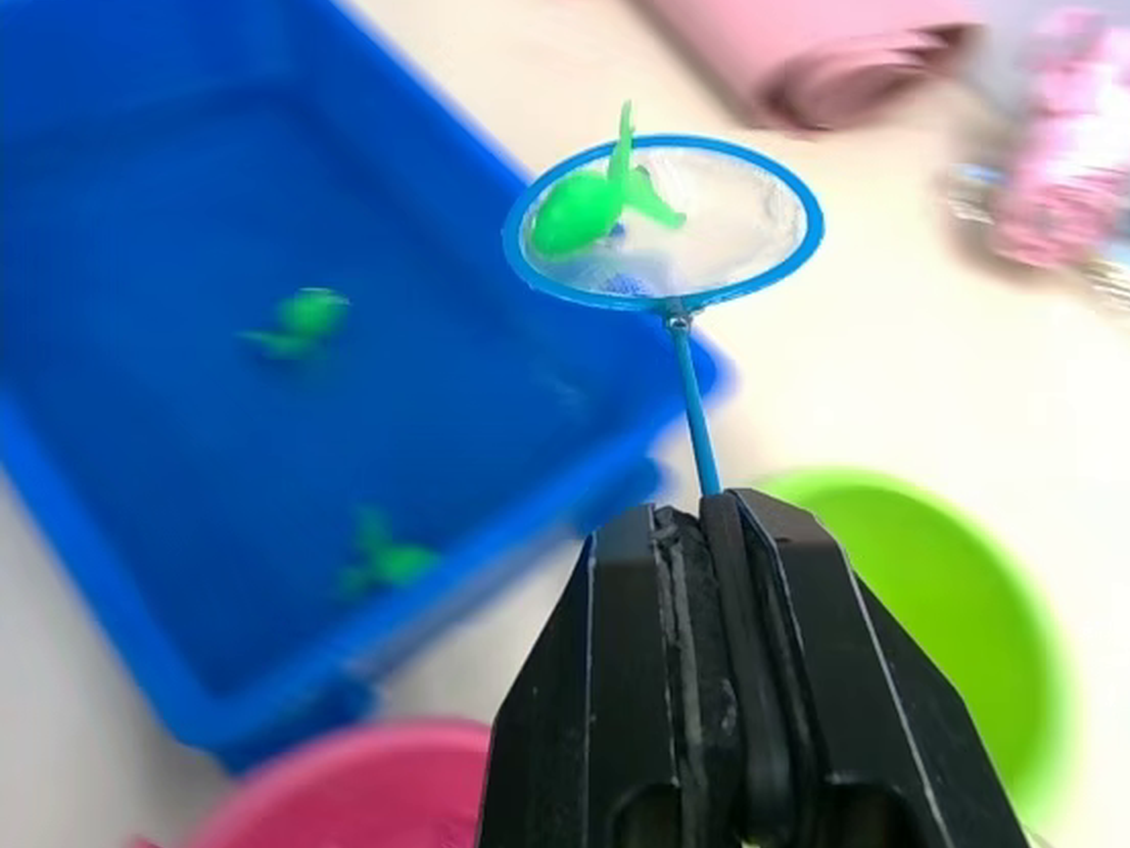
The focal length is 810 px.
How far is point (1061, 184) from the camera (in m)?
0.406
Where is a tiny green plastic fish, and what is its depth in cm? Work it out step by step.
Pixel: (583, 207)
Edges: (534, 222), (642, 169)
Apparent size = sqrt((642 - 534)**2 + (222 - 169)**2) = 120 px
Real size ~ 3.1 cm
Depth = focal length * real size / apparent size = 810 * 3.1 / 120 = 20.9 cm
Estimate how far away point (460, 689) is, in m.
0.249
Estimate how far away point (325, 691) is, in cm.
20.0
